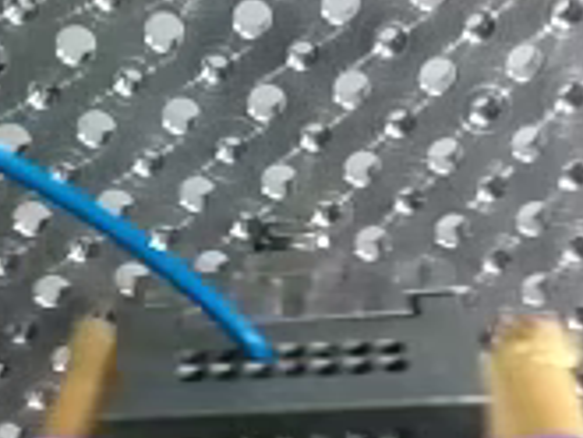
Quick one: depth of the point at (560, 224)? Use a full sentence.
The point at (560, 224) lies at roughly 253 millimetres from the camera.

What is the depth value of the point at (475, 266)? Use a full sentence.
From the lens, the point at (475, 266) is about 256 millimetres away.

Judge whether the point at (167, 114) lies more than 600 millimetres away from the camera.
nope

